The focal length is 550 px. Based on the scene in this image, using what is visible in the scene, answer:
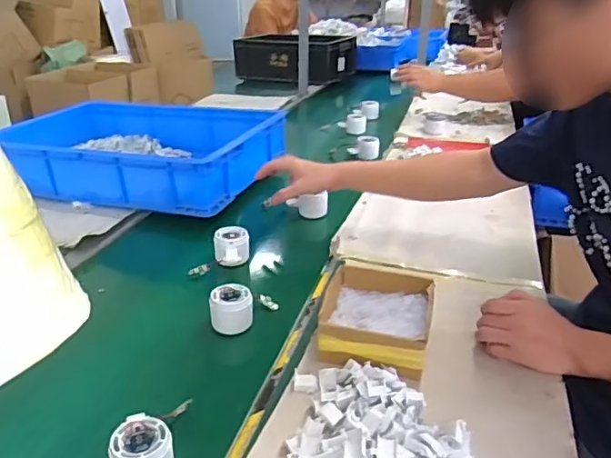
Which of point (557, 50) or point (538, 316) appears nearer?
point (557, 50)

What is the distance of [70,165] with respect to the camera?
1.134 metres

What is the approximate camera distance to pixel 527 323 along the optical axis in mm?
697

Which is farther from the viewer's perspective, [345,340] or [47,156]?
[47,156]

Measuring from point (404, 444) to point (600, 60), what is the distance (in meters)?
0.475

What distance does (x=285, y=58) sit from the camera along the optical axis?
2.488 m

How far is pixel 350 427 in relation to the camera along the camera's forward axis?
0.569m

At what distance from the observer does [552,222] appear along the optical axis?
1281 millimetres

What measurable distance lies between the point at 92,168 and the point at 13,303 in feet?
3.273

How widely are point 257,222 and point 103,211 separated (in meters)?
0.322

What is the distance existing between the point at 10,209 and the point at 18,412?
20.29 inches

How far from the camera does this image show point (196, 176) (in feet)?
3.503

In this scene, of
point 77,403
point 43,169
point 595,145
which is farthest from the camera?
point 43,169

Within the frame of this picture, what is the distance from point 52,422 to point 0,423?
0.052 metres

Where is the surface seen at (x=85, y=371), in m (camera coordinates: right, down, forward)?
(-0.275, 0.178, 0.691)

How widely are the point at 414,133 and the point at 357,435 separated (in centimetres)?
130.2

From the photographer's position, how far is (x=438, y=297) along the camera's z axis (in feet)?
2.864

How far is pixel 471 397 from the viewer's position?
2.203 ft

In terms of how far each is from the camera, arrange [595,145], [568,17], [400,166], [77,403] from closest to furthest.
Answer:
[568,17] < [77,403] < [595,145] < [400,166]

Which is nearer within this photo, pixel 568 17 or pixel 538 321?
pixel 568 17

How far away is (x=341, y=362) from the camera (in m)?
0.703

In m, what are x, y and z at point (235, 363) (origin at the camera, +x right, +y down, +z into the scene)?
(-0.094, 0.182, 0.751)

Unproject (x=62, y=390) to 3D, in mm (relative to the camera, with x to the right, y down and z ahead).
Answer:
(-291, 193, 663)
